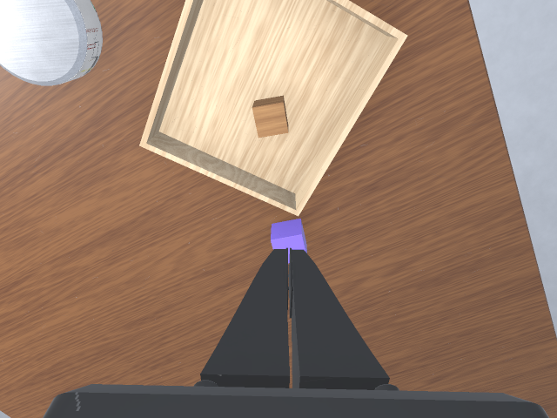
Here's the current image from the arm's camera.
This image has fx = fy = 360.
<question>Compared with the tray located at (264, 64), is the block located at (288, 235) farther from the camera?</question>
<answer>yes</answer>
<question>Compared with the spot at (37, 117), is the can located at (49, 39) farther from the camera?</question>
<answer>no</answer>
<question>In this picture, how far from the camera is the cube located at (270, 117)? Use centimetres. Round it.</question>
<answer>30 centimetres</answer>
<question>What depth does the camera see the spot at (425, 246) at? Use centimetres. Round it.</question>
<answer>40 centimetres</answer>
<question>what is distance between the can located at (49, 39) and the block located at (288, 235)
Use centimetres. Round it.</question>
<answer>26 centimetres</answer>
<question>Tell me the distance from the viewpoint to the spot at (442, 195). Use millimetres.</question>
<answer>370 millimetres</answer>
